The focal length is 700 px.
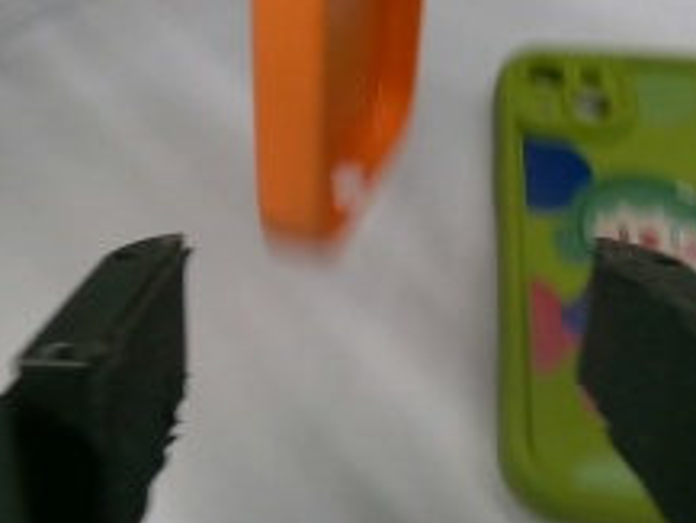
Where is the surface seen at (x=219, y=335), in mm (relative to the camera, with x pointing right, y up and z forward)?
(-34, -20, 186)

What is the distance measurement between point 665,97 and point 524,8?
7.4 centimetres

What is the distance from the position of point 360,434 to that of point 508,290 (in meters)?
0.051

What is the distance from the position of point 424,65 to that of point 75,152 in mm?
125

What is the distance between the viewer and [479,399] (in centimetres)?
17.3

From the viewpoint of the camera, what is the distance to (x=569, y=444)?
0.508 ft

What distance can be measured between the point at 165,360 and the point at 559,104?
6.72 inches

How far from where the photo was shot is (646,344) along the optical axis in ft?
0.274

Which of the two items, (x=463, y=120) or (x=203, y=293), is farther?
(x=463, y=120)

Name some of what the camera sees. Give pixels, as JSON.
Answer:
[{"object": "orange case", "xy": [335, 24]}, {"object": "green case", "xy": [630, 232]}]

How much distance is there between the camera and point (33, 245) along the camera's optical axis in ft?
0.679

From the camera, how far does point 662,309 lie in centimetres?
8.0

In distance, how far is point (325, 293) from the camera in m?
0.193

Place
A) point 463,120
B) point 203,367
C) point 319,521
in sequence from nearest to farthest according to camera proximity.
point 319,521 < point 203,367 < point 463,120

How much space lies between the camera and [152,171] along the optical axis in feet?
0.732

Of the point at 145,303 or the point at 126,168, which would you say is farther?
the point at 126,168

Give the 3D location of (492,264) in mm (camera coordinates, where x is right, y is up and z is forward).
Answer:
(40, -1, 196)

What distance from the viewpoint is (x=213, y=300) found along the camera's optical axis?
19.3cm
